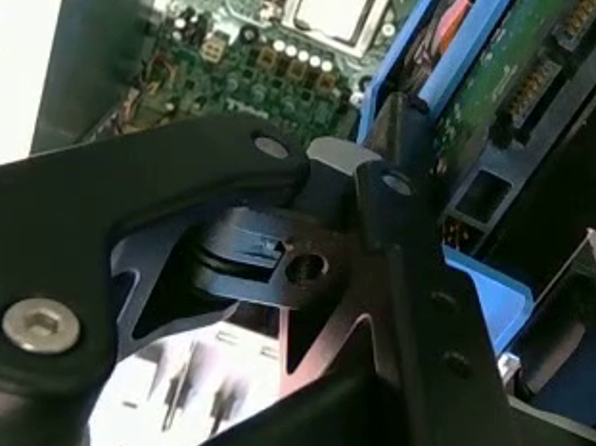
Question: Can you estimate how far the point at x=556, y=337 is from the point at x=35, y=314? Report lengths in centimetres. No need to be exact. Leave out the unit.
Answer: 8

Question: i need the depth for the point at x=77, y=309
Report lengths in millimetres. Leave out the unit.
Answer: 74

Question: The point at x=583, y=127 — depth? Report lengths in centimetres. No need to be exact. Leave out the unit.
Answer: 11

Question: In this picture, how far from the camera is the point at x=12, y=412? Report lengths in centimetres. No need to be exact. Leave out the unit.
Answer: 7

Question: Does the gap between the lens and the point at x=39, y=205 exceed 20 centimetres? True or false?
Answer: False

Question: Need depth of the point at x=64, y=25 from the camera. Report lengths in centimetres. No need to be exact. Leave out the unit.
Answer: 32

